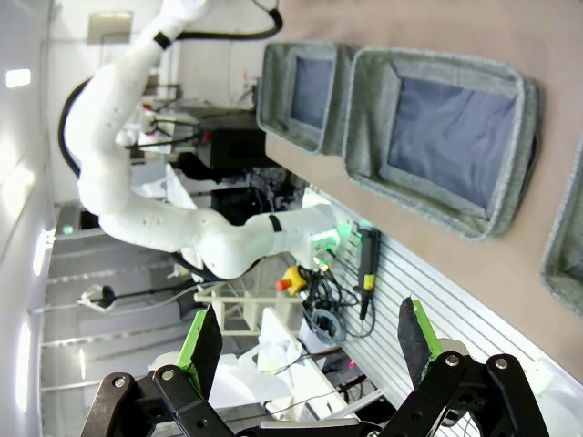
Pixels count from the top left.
* **the surface at 27,92 camera distance:** 3.35 m.
* **the surface at 63,411 depth (from camera):** 2.09 m.
* **depth reading for the surface at 85,350:** 2.74 m.
* **the surface at 81,41 or the surface at 42,340 in front:** The surface at 42,340.
* **the surface at 429,53 or the surface at 180,51 farther away:** The surface at 180,51.
* **distance between the surface at 42,340 and the surface at 85,350:** 0.51 m.
